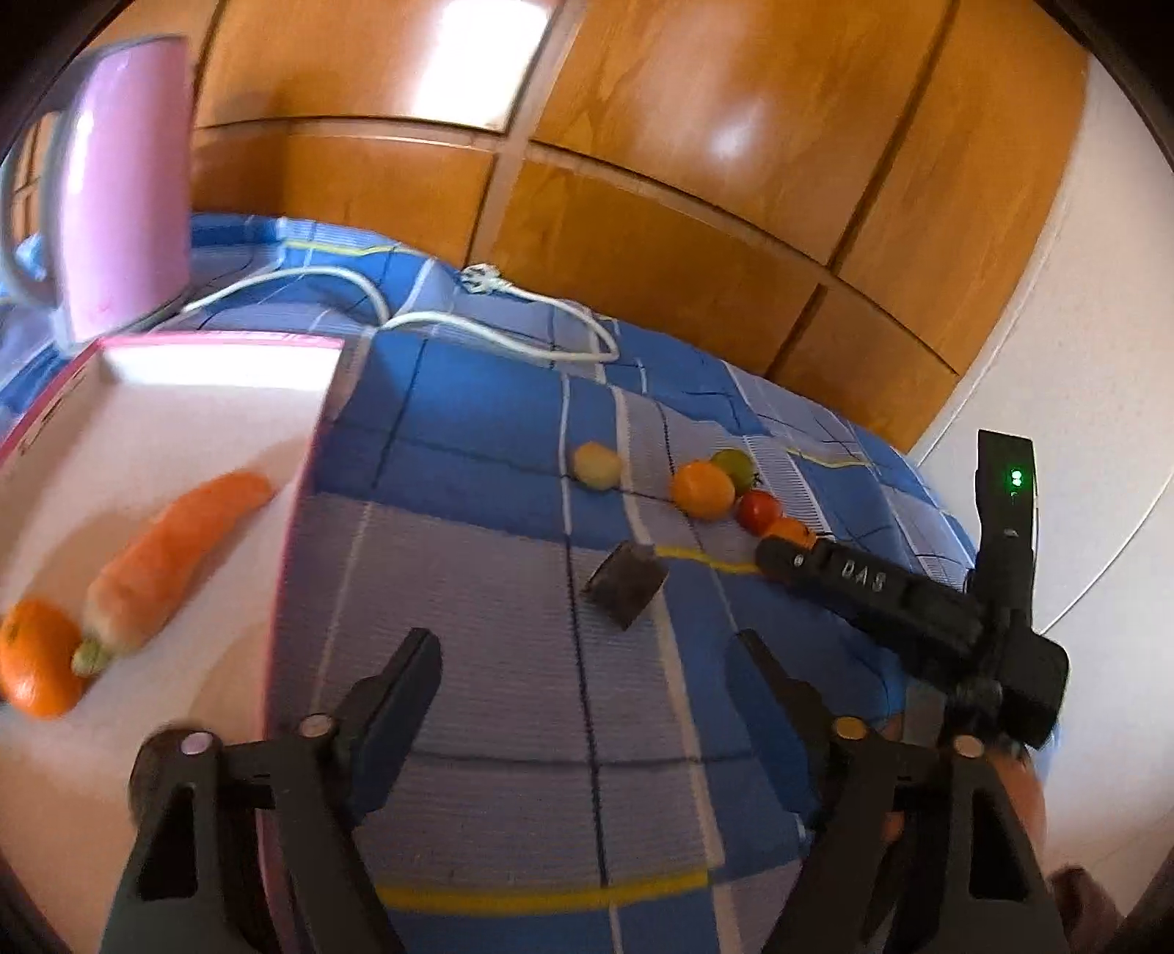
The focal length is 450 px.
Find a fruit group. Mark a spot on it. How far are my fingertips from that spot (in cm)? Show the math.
Where the fingertips would meet: pixel (582, 628), depth ≈ 13.1 cm
Fruit group: pixel (739, 468), depth ≈ 28.0 cm
Forward = object depth − fingertip depth = 28.0 − 13.1 = 14.9 cm
Right of the fingertips ≈ 10.2 cm
Down from the fingertips ≈ -6.2 cm
Total distance = √(forward² + right² + down²) = √(14.9² + 10.2² + (-6.2)²) = 19.1 cm
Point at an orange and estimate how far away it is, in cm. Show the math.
Pixel: (703, 488)
Edges: (676, 473), (729, 508)
Apparent size = √((729 − 676)² + (508 − 473)²) = 64 px
Physical size ≈ 3.8 cm
Distance = focal length × physical size ÷ apparent size = 450 × 3.8 ÷ 64 = 26.7 cm
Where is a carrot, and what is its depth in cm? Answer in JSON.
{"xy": [197, 528], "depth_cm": 11.6}
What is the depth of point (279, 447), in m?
0.176
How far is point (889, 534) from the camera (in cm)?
31.4
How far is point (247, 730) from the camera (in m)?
0.096
